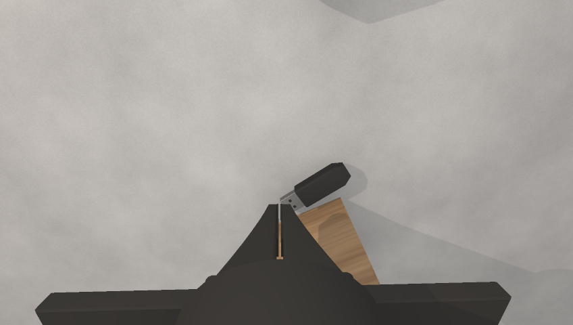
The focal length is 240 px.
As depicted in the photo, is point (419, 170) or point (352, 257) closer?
point (352, 257)

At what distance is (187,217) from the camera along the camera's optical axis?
165 millimetres

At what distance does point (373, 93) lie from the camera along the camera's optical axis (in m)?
0.137

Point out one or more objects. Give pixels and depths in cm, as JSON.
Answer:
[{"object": "plug", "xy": [317, 186], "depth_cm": 14.9}]

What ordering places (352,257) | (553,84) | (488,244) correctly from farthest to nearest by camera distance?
(488,244)
(553,84)
(352,257)

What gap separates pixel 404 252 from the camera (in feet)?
0.608

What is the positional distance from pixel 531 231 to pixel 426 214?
0.087 meters

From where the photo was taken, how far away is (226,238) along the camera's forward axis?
173mm

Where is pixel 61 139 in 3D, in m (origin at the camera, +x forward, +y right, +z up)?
(0.140, -0.131, 0.013)

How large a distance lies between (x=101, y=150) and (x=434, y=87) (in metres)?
0.197

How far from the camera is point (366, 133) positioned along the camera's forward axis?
0.146m

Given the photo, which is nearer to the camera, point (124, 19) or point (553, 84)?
point (124, 19)

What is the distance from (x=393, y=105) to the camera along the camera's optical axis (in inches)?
5.51

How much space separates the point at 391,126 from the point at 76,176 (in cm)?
19.6

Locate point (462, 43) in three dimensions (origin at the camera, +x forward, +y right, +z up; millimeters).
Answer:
(128, 93, 63)

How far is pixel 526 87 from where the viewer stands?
13.9 cm

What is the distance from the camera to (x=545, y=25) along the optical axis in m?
0.126
